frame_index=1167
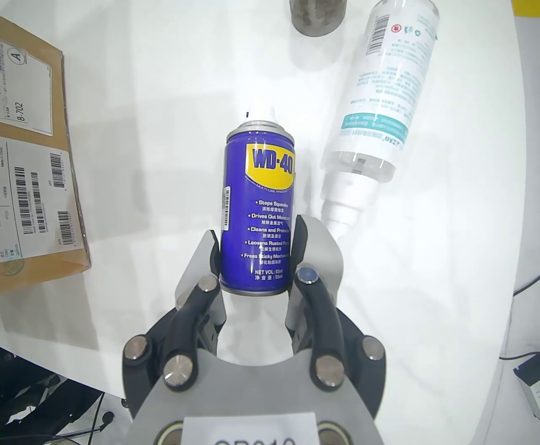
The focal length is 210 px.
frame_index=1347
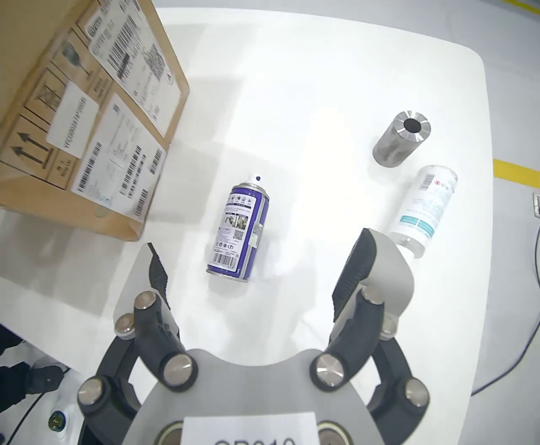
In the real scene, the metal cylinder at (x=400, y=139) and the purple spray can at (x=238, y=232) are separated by 19.0cm, point to point.
